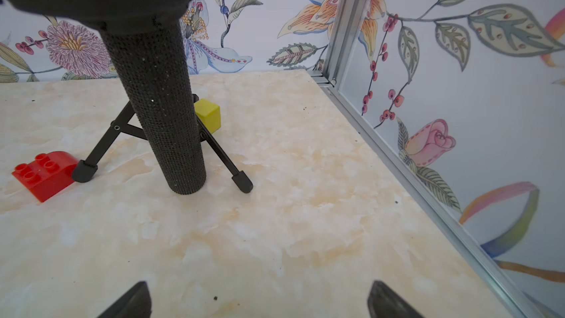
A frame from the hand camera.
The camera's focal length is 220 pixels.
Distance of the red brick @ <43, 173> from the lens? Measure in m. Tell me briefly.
Estimated at 0.206 meters.
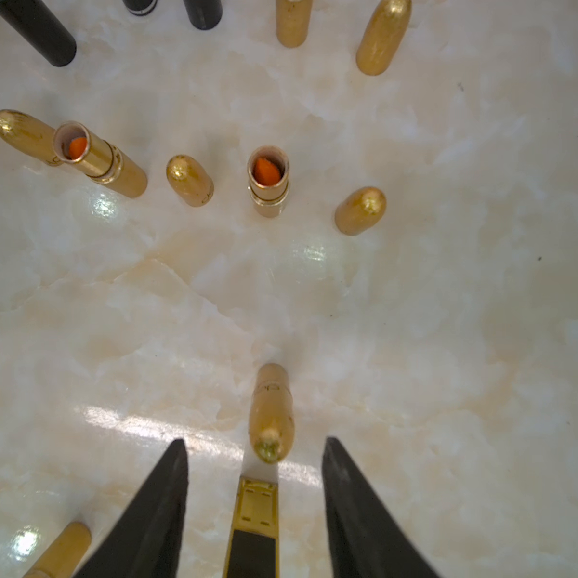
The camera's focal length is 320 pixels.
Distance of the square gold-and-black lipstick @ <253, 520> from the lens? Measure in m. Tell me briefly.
Estimated at 0.155 meters.
